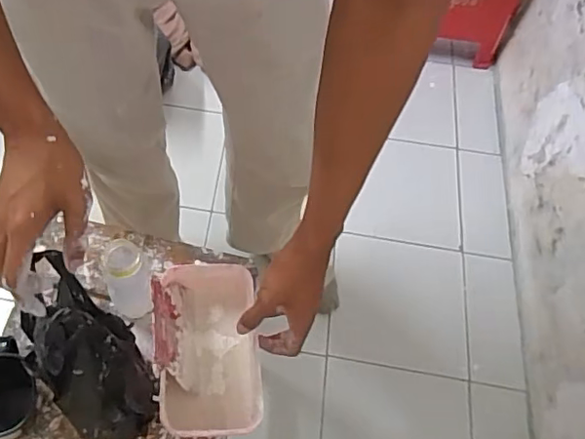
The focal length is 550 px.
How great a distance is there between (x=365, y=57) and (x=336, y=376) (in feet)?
3.00

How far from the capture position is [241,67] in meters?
0.69

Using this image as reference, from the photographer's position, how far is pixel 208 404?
0.64m

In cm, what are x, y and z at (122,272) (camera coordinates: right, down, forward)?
(-18.1, 5.6, 56.7)

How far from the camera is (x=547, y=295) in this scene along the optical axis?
1.23 metres

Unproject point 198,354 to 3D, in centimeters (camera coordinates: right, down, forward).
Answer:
(-11.5, 16.1, 65.7)

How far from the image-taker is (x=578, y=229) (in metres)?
1.17

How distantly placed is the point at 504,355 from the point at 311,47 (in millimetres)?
887

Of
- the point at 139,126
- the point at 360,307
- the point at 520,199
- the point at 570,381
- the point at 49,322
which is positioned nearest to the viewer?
the point at 49,322

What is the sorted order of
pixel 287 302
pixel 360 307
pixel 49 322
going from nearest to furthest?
1. pixel 49 322
2. pixel 287 302
3. pixel 360 307

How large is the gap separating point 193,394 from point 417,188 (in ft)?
3.16

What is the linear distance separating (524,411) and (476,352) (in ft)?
0.45

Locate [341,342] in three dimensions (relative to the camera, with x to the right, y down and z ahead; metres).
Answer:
(0.099, 0.264, 1.228)

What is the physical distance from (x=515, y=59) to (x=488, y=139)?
8.60 inches

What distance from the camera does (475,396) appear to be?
122.1 centimetres

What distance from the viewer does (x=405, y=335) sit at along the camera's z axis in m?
1.26

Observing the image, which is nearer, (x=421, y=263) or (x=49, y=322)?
(x=49, y=322)

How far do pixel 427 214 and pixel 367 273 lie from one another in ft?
0.80

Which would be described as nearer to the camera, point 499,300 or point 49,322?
point 49,322

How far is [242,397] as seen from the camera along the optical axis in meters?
0.65

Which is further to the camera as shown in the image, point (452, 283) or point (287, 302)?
point (452, 283)

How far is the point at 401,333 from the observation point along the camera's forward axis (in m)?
1.26

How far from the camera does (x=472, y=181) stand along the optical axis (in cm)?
148.3
